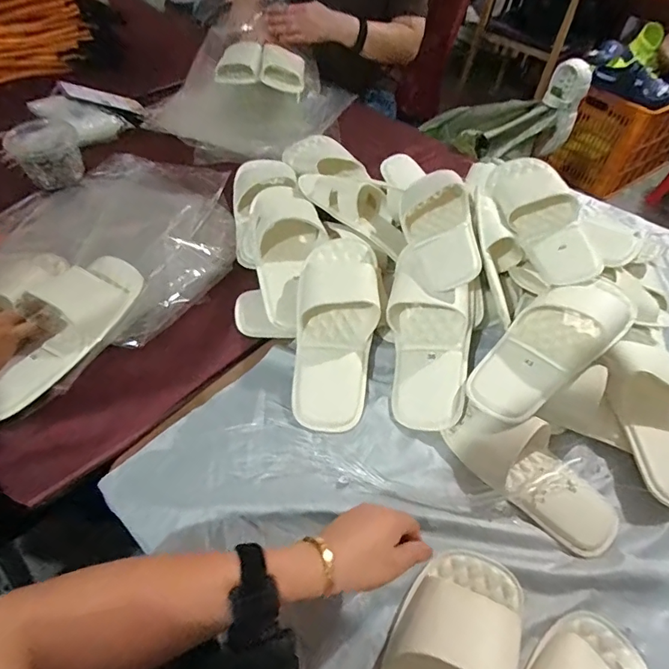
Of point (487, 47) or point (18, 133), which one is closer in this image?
point (18, 133)

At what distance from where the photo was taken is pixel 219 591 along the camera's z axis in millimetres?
355

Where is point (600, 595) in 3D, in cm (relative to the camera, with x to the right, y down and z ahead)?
(26.6, 26.1, 47.3)

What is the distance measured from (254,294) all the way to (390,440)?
0.297 metres

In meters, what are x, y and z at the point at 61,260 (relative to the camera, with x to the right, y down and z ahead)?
(-0.410, -0.111, 0.710)

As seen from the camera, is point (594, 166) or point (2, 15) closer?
point (2, 15)

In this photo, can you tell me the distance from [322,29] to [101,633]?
3.938 feet

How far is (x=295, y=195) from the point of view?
80.2 centimetres

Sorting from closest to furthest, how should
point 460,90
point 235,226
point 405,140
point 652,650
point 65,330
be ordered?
1. point 652,650
2. point 65,330
3. point 235,226
4. point 405,140
5. point 460,90

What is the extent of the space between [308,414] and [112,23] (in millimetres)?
1218

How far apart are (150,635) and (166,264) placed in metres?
0.486

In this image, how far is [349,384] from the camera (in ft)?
1.984

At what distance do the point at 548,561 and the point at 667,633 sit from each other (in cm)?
11.9

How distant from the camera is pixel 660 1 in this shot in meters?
2.001

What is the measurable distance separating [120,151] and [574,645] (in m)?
1.019

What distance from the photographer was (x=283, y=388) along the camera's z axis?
24.07 inches

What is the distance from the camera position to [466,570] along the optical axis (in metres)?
0.472

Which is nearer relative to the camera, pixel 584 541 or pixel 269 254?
pixel 584 541

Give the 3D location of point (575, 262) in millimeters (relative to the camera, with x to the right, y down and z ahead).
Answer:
(314, -94, 615)

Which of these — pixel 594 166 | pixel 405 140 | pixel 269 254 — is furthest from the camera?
pixel 594 166

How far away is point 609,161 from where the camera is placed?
6.603 ft

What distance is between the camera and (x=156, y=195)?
2.636 feet

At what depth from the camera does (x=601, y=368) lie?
0.580 meters
